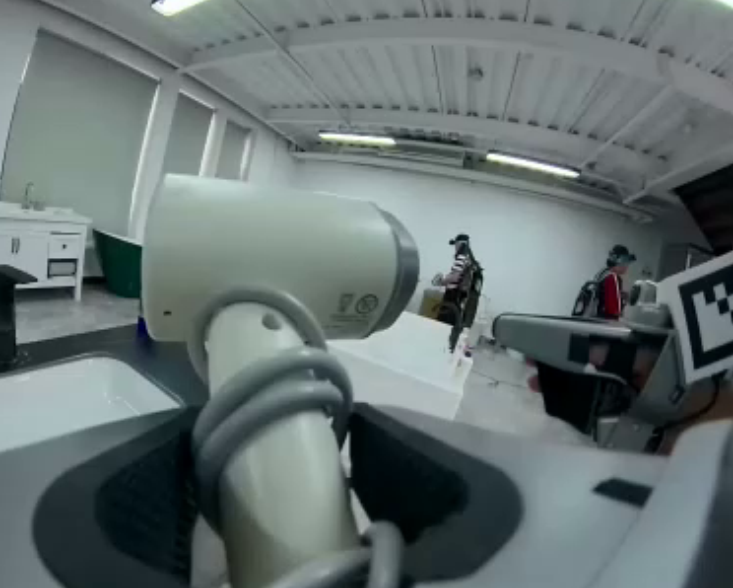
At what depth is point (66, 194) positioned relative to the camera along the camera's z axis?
173.2cm

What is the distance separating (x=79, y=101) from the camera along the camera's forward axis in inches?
60.57

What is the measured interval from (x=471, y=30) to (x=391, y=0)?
1.980 feet

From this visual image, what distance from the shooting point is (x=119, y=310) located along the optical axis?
77.68 inches

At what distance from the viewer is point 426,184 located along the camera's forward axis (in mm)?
4484

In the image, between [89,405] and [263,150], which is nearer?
[89,405]

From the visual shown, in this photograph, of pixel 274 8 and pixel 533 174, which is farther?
pixel 533 174

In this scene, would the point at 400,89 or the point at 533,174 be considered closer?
the point at 400,89

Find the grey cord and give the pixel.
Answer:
(278, 403)

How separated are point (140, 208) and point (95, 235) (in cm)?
74.6

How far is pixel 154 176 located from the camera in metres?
2.59

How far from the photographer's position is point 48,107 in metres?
1.28

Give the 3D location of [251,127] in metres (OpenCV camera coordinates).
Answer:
(-1.618, -2.523, 3.809)

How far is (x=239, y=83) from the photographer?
301.9 centimetres

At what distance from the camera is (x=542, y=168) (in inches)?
139.61

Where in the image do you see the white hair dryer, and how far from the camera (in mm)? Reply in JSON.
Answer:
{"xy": [274, 279], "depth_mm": 90}

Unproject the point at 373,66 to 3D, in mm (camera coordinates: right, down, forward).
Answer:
(189, -2178, 2477)

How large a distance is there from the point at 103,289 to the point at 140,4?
2789 mm

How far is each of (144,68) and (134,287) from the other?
7.821 ft
